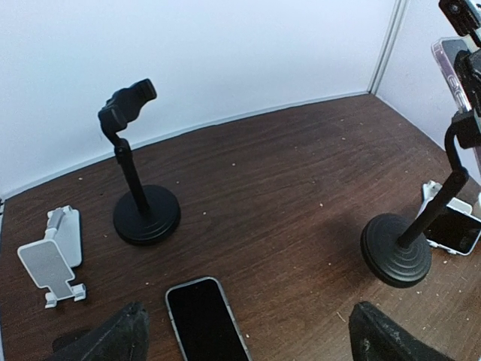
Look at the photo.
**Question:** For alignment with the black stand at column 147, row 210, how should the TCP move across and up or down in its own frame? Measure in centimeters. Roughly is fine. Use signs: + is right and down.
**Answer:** -16, 10

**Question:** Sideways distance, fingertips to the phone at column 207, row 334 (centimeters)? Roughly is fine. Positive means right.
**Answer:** -5

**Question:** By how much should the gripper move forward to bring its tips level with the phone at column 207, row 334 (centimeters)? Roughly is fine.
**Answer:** 11

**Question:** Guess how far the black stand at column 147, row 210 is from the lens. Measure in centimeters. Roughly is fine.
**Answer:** 37

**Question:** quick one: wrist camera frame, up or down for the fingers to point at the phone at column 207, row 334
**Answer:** down

